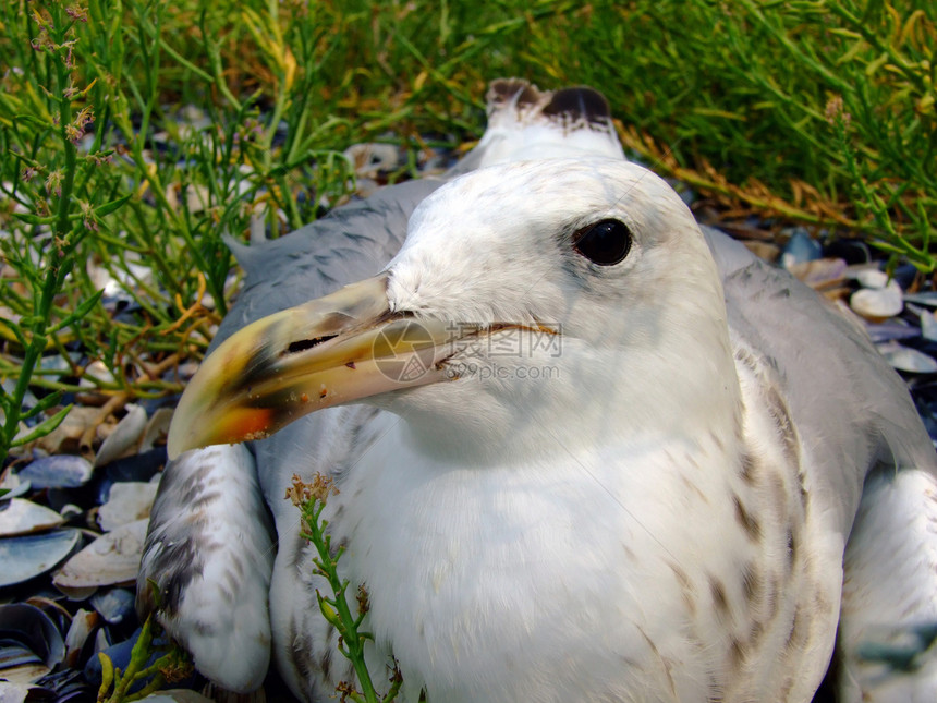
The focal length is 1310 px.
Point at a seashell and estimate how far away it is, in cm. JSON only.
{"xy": [106, 559], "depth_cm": 57.8}
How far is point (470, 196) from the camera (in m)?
0.423
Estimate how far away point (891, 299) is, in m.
0.708
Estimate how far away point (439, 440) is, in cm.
42.8
